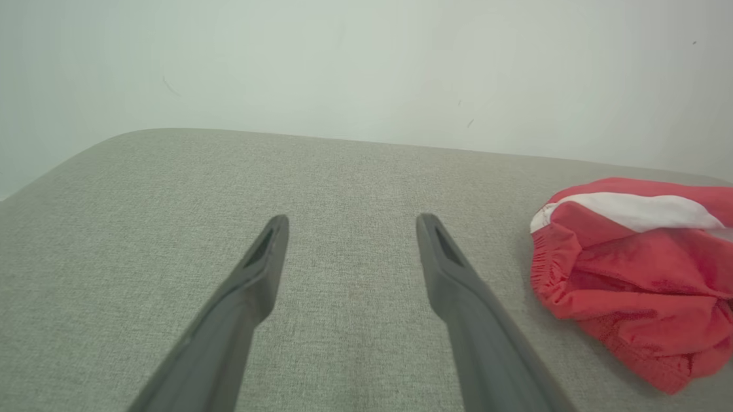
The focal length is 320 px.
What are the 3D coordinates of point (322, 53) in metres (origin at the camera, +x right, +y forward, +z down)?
(-0.080, 0.571, -0.274)

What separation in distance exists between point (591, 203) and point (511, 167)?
21.6cm

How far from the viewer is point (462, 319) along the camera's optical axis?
7.1 cm

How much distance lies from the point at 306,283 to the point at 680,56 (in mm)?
816

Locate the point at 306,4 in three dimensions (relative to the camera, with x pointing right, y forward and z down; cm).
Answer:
(-10.1, 53.2, -34.1)

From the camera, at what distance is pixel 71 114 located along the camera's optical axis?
58.5 cm

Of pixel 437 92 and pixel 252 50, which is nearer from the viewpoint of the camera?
pixel 252 50

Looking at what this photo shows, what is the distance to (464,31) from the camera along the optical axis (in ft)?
1.86

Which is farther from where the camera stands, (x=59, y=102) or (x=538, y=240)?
(x=59, y=102)

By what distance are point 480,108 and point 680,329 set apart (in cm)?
52.7

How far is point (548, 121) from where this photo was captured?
0.65m

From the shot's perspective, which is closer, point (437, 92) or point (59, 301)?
point (59, 301)

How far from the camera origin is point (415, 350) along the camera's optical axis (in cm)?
19.1

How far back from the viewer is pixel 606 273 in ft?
0.72

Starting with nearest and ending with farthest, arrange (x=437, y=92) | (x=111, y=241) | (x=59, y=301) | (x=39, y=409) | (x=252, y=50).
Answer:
(x=39, y=409)
(x=59, y=301)
(x=111, y=241)
(x=252, y=50)
(x=437, y=92)

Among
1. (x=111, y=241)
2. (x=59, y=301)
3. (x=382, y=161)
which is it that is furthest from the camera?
(x=382, y=161)

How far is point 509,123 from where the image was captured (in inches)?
25.70

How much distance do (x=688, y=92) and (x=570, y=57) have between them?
0.896ft

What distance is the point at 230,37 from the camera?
54.5cm

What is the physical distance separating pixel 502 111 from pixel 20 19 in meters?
0.91

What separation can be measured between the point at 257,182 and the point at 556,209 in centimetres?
26.6

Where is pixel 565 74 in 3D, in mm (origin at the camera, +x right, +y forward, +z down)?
(375, 612, -248)

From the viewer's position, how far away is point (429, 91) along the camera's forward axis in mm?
614
